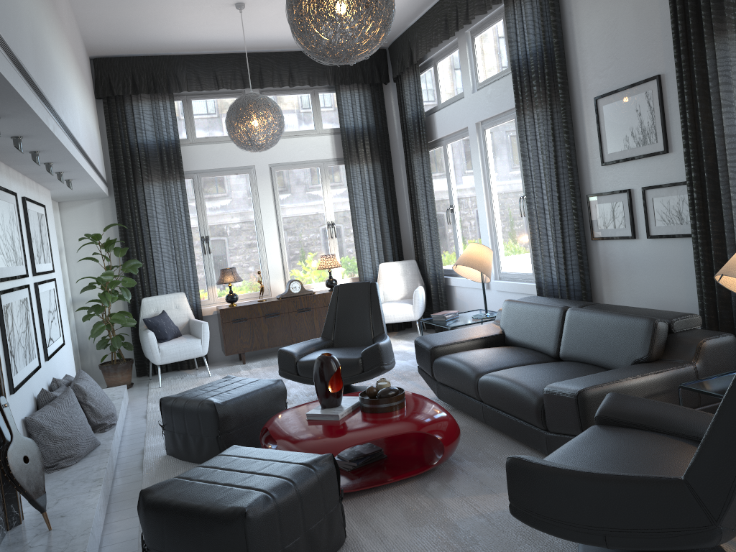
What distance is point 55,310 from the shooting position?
474 cm

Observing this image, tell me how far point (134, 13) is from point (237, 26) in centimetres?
100

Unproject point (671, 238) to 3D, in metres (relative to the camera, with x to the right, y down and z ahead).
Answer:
(1.83, -0.07, 3.85)

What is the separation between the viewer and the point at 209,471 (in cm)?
249

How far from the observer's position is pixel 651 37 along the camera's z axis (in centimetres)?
379

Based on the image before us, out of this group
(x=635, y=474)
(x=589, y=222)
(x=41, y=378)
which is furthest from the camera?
(x=589, y=222)

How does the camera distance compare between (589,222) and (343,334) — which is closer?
(589,222)

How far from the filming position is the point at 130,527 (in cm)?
296

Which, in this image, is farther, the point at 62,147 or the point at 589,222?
the point at 589,222

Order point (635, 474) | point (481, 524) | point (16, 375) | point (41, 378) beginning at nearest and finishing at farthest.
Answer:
point (635, 474) < point (481, 524) < point (16, 375) < point (41, 378)

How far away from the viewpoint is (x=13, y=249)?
11.9 feet

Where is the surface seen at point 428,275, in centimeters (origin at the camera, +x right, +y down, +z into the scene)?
(68, 28, 719)

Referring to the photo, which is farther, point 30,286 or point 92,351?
point 92,351

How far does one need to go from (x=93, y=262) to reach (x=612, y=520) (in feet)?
19.4

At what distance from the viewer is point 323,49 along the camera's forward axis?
2871mm

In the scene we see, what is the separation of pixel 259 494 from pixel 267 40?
5.41 metres

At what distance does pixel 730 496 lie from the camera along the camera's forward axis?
175cm

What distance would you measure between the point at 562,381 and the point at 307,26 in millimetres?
2114

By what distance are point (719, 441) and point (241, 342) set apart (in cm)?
530

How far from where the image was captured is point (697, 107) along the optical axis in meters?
3.44

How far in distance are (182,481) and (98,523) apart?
716 millimetres

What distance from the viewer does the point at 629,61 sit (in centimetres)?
398

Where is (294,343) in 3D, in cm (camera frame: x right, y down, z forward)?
(-78, 98, 670)
